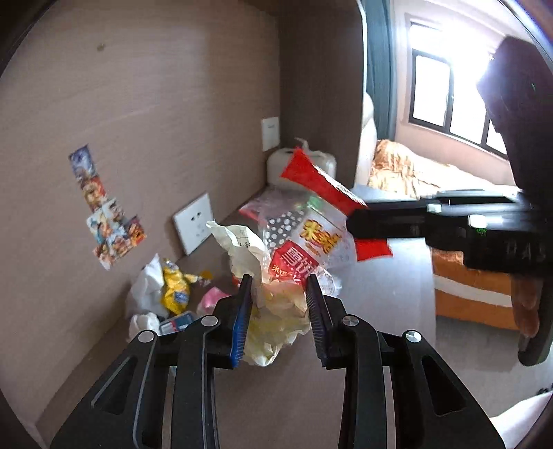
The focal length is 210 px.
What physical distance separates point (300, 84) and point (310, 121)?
0.113 m

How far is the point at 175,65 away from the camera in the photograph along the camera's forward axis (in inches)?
8.56

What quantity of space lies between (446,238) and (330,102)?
1.757 feet

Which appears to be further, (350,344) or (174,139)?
(174,139)

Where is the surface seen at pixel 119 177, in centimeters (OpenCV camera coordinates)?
(-20.5, -6.9, 21.3)

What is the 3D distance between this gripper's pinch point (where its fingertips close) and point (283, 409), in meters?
0.162

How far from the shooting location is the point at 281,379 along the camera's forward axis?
199 millimetres

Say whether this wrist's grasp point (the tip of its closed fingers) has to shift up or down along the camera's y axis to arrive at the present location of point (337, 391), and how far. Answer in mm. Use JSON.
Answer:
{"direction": "down", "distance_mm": 146}

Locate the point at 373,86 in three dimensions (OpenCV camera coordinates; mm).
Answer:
(1050, -1575, 1766)

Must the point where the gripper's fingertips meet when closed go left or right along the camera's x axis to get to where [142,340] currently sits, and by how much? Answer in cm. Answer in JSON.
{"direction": "left", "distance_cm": 5.0}

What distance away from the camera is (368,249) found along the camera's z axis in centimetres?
11.8

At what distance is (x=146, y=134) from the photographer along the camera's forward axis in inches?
9.07

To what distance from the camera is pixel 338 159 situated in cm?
55.1

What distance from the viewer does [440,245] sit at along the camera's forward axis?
0.065 m

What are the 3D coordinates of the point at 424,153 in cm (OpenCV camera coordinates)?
(176.2, -91.4, 197.1)

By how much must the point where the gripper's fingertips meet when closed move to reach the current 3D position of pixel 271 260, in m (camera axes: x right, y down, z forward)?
(-0.003, -0.017, -0.008)

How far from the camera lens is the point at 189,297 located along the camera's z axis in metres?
0.292

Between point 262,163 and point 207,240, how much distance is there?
25.3 centimetres

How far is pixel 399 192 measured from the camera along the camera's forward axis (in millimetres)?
1117

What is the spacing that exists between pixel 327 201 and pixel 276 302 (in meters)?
0.062

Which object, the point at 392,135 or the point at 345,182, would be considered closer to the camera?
the point at 345,182

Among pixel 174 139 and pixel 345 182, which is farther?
pixel 345 182

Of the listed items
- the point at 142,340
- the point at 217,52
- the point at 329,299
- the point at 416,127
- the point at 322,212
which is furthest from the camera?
the point at 416,127

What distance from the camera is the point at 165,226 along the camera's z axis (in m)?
0.312

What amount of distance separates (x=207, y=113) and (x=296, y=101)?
29.8 cm

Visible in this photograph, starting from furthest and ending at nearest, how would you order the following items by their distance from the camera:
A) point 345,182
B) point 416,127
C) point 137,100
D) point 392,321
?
point 416,127
point 345,182
point 392,321
point 137,100

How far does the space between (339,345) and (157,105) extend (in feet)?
1.086
